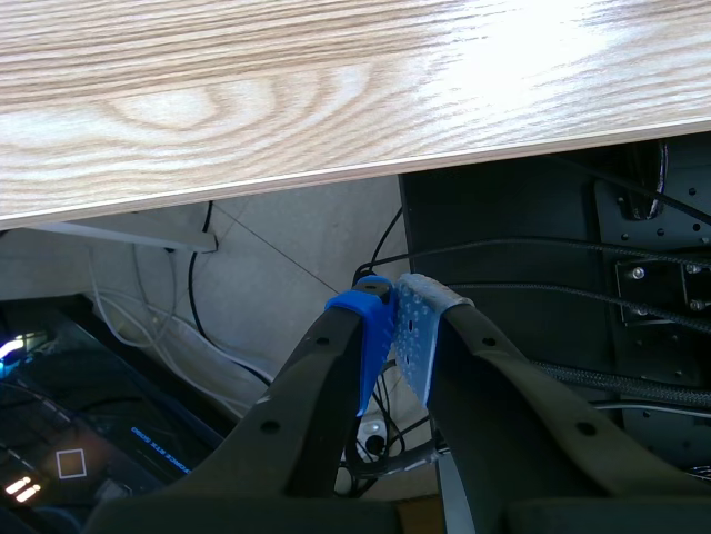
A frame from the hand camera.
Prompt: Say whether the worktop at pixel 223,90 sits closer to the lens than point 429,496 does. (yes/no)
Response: yes

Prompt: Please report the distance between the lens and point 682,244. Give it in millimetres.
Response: approx. 364 mm

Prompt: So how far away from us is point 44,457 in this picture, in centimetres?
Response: approx. 66.6 cm

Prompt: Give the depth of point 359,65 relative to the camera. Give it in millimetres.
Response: approx. 144 mm

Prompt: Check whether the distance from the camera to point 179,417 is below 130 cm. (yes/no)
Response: yes

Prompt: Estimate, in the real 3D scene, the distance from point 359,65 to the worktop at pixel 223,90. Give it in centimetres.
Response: approx. 4.6 cm

